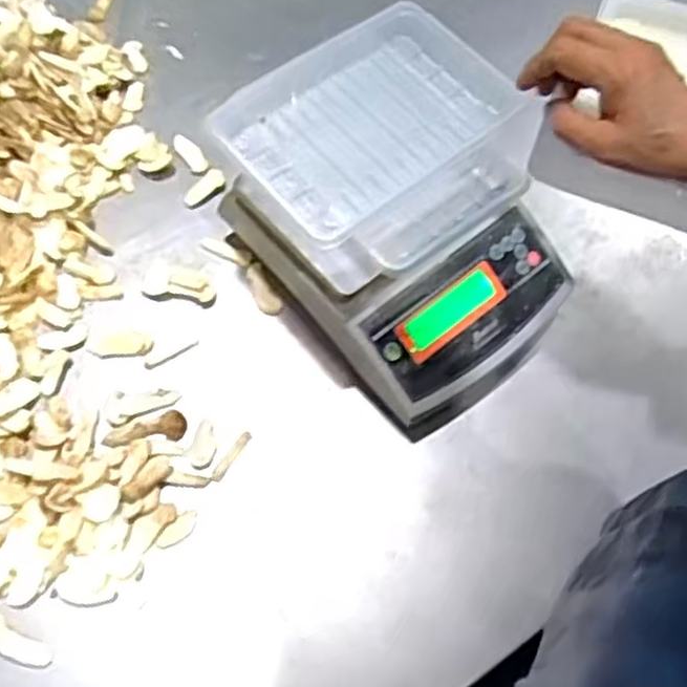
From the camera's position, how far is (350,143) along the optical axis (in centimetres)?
59.2

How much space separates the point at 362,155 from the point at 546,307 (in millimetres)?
193

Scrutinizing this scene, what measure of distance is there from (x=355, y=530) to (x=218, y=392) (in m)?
0.157

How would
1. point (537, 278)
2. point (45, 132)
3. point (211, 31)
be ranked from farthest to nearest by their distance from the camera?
point (211, 31), point (45, 132), point (537, 278)

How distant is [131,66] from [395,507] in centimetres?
49.9

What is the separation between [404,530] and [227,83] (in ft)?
1.495

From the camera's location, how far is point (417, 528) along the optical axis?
59.1 centimetres

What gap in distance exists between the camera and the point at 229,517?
0.587 metres

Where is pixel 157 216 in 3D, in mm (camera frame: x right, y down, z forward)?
(-166, -114, 698)

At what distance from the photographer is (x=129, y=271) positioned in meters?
0.674

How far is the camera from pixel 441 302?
1.983ft

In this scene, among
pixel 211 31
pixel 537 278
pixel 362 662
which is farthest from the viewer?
pixel 211 31

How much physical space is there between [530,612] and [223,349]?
31.7 centimetres

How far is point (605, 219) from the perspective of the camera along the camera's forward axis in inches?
27.92

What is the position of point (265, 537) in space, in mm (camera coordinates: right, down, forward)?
(-59, 147, 583)

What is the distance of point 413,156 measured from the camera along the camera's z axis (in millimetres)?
587

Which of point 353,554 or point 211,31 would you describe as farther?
point 211,31

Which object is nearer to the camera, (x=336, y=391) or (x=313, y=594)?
(x=313, y=594)

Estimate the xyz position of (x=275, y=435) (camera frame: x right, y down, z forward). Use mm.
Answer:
(-55, 74, 621)

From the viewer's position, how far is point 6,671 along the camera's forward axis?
528 mm

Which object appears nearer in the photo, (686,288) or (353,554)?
(353,554)

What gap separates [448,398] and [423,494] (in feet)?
0.258

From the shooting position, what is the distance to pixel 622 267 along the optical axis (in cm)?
68.9
